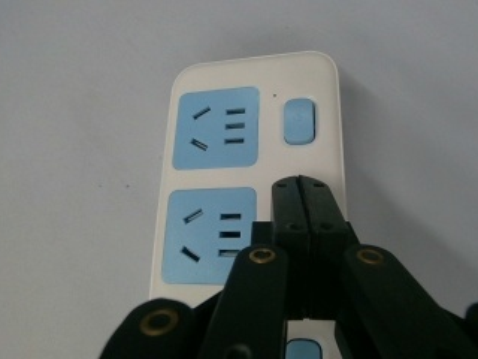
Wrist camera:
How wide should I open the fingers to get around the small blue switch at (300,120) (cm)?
1.1
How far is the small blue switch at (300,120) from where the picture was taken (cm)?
12.0
